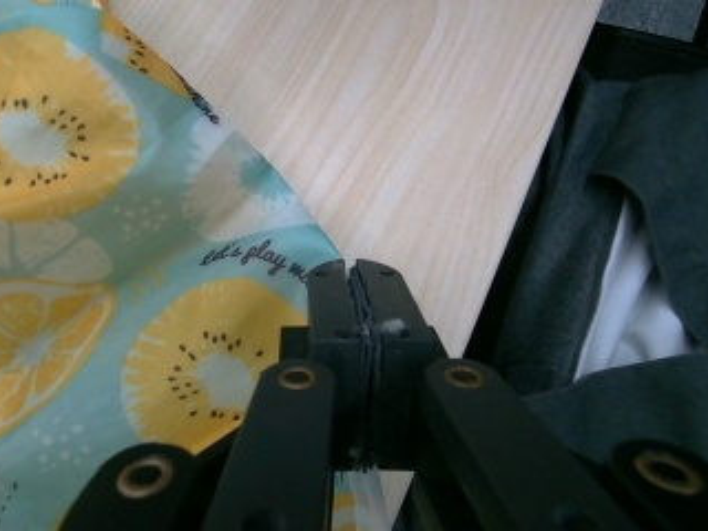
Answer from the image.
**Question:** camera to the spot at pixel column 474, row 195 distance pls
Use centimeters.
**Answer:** It's roughly 15.2 cm from the lens.

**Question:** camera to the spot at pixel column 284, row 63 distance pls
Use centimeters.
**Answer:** It's roughly 16.0 cm from the lens.

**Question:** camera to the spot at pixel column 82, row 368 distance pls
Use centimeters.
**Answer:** It's roughly 10.7 cm from the lens.

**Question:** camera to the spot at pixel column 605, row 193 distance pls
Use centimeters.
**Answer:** It's roughly 20.9 cm from the lens.

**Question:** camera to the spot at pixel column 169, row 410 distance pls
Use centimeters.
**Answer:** It's roughly 10.4 cm from the lens.

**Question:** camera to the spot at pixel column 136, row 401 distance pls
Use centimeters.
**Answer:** It's roughly 10.3 cm from the lens.

